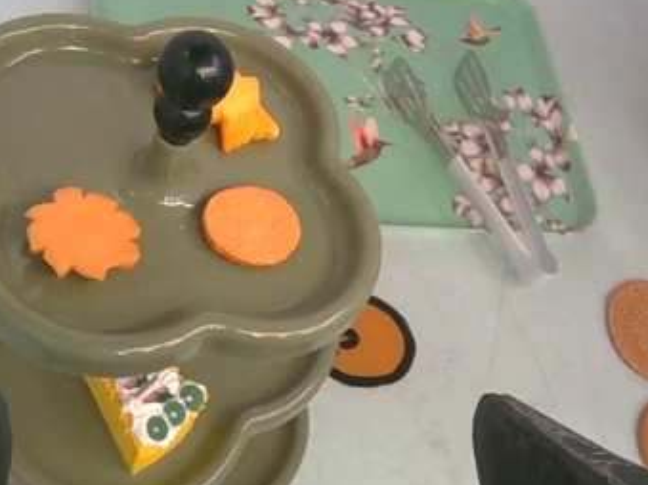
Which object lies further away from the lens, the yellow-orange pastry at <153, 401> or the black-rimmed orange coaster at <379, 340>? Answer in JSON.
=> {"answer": "black-rimmed orange coaster"}
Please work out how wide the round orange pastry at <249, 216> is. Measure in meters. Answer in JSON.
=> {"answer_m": 0.044}
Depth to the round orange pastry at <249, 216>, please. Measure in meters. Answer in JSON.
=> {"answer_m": 0.358}
